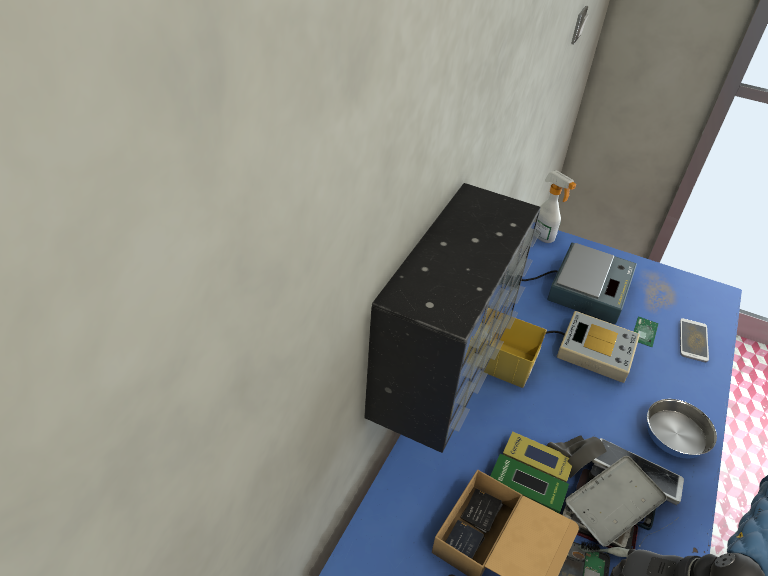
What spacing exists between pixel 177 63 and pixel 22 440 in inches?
10.81

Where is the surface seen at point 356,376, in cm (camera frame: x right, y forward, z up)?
(-4.6, 108.1, -14.7)

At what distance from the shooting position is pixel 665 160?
255.2 centimetres

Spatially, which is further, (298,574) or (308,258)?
(298,574)

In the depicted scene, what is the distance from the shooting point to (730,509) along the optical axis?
2196 millimetres

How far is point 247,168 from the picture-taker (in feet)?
1.861

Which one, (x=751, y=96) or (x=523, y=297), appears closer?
(x=523, y=297)

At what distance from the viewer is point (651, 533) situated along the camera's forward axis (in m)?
1.295

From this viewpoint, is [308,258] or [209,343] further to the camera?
[308,258]

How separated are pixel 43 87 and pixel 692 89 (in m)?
2.465

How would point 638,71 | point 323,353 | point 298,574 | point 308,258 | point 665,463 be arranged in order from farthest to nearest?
point 638,71
point 665,463
point 298,574
point 323,353
point 308,258

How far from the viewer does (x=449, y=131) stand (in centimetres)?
108.0

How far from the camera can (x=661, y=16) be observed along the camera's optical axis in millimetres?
2261

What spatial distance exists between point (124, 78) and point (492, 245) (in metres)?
0.819

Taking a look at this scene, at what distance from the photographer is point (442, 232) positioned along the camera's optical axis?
1.161 metres

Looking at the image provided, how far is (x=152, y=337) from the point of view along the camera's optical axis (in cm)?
52.6

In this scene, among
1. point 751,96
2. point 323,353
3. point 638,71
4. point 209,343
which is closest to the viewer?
point 209,343

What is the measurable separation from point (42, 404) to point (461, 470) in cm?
106.3

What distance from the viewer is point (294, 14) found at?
0.551 meters

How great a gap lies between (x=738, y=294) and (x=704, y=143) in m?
0.804

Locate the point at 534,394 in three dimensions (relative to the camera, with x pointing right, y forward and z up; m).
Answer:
(0.357, 1.541, -0.253)

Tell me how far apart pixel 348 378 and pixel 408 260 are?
223 millimetres

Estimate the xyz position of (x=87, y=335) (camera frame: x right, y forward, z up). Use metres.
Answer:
(-0.208, 0.456, -0.033)
